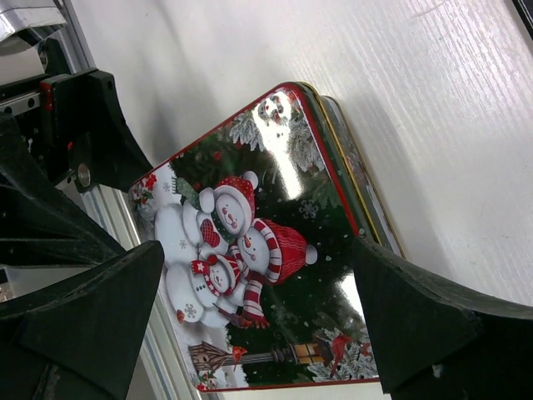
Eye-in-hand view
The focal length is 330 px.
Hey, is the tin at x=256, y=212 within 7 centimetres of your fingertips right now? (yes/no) Yes
